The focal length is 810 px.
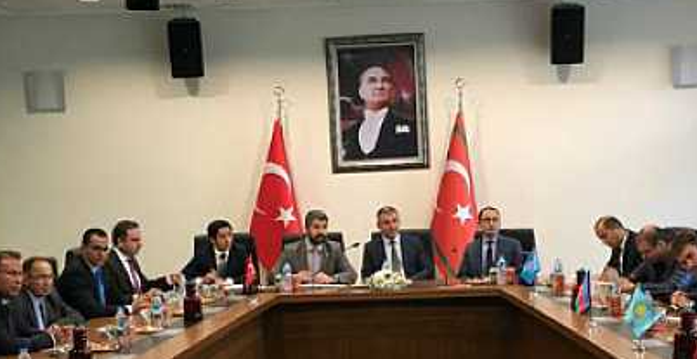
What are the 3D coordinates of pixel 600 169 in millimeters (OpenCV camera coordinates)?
(2348, -97, 7448)

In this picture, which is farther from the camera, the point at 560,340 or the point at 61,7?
the point at 61,7

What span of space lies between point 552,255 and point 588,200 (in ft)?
2.03

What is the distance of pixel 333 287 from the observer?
18.0ft

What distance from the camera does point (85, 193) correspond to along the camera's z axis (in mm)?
7604

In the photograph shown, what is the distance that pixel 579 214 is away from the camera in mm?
7482

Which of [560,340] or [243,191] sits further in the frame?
[243,191]

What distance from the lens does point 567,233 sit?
7.49 m

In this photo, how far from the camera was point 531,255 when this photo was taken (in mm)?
5328

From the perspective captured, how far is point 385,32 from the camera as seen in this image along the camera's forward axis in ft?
24.3

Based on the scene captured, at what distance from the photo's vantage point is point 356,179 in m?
7.51

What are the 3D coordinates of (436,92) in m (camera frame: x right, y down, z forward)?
(0.81, -0.80, 7.45)

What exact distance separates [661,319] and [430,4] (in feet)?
13.9

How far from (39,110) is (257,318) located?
11.7ft

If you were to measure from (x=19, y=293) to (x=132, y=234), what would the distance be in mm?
1398

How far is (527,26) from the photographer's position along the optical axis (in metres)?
7.41

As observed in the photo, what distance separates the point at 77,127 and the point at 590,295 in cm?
511

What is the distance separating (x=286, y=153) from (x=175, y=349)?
389cm

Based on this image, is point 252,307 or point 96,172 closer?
point 252,307

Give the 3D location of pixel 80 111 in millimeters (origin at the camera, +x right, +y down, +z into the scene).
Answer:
(-2495, -630, 7559)

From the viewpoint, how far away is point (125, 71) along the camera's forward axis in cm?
754
